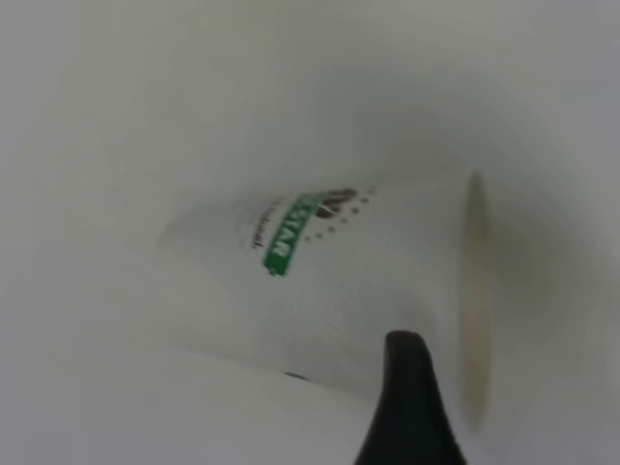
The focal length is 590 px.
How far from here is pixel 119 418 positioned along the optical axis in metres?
0.272

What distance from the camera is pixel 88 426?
276 millimetres

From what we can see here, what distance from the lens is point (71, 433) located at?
0.911ft

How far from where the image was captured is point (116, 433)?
0.894 ft

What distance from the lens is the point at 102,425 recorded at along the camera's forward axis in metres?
0.274

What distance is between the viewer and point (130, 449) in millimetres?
271
